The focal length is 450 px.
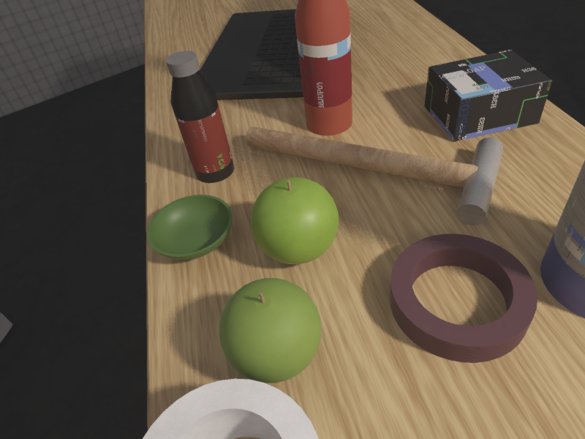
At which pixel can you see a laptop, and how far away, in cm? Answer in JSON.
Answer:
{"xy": [256, 58], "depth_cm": 71.2}

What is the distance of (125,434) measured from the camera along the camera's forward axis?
3.947 ft

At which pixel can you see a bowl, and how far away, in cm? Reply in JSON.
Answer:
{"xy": [190, 227], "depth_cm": 46.5}

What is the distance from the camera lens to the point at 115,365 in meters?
1.354

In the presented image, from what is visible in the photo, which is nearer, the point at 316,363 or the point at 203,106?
the point at 316,363

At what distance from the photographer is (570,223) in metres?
0.326

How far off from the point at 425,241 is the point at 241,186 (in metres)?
0.219

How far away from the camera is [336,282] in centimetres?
39.9

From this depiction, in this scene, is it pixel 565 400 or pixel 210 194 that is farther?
pixel 210 194

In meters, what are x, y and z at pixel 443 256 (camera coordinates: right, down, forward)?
(0.131, 0.032, 0.388)

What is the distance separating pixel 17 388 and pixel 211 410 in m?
1.363

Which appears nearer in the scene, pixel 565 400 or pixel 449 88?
pixel 565 400

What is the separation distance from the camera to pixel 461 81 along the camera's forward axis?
1.669ft

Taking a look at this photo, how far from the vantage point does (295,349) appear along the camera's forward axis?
300 millimetres

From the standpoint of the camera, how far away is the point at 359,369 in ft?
1.113

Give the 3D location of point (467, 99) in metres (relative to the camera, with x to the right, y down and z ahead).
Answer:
(0.190, -0.129, 0.485)

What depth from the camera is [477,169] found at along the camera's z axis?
0.446 metres

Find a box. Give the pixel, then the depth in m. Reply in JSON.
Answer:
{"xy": [485, 94], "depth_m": 0.485}

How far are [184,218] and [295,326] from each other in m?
0.218

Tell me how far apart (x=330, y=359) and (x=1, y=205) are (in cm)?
211.0
